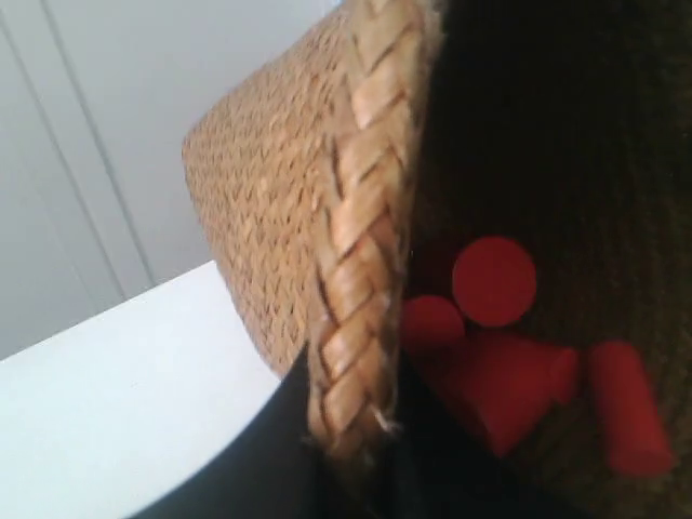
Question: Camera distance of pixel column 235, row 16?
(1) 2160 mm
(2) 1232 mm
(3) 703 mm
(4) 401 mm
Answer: 3

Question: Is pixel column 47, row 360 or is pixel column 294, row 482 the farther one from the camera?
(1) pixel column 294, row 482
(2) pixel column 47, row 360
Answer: 2

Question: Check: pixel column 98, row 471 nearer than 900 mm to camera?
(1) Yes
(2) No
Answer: 1

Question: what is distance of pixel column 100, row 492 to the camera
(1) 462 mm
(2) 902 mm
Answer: 1

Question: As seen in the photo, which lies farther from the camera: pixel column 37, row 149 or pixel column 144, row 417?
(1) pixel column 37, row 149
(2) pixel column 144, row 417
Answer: 1

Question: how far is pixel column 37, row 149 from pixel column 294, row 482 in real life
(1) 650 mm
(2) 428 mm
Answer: 1

